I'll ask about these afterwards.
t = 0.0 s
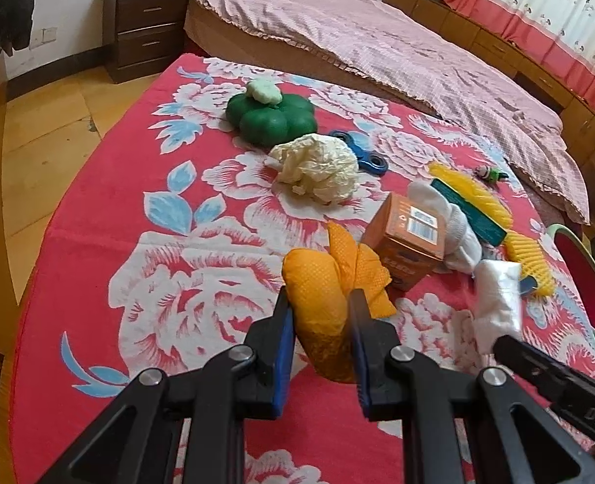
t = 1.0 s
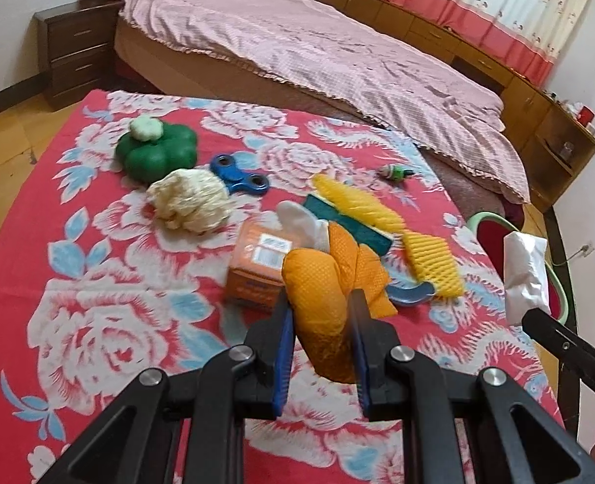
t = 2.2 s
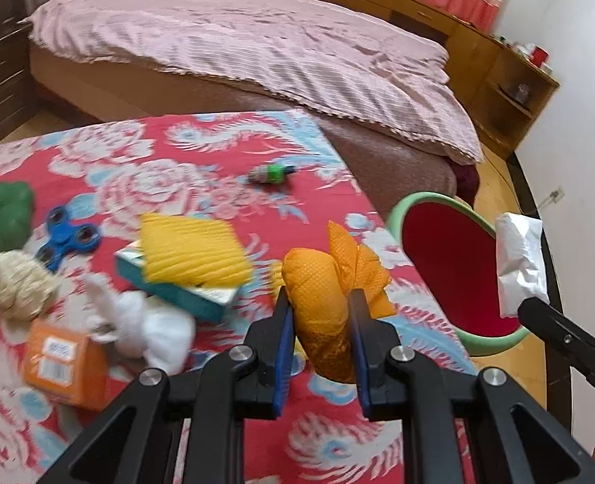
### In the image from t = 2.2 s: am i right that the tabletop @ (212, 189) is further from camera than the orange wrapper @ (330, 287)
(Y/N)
Y

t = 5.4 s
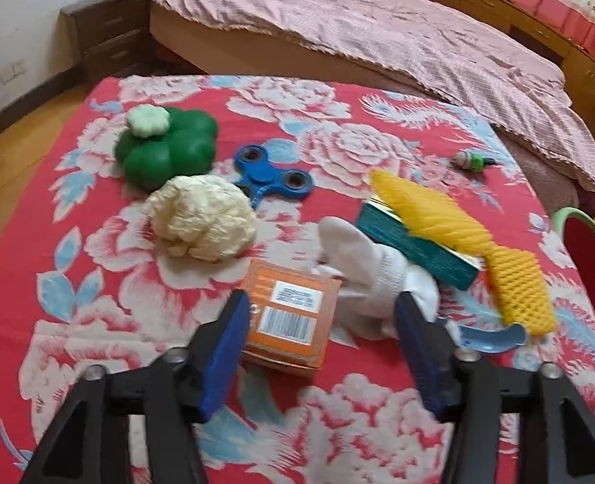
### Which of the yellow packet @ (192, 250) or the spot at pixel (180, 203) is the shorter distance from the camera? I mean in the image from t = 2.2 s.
The yellow packet @ (192, 250)

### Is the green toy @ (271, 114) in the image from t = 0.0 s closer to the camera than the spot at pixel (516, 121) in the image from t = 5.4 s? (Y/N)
Y

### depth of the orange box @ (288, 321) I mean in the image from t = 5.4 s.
Around 127 mm

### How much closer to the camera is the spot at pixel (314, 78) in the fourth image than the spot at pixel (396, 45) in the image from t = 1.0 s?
892 mm

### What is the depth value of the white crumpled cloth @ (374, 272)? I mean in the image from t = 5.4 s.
Around 159 mm

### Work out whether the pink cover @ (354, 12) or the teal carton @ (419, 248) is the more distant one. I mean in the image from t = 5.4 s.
The pink cover

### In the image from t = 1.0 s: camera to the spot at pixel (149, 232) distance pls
Around 243 mm

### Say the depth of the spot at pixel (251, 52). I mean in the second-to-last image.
Around 684 mm

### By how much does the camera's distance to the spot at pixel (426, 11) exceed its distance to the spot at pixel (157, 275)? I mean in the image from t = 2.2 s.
Around 1782 mm

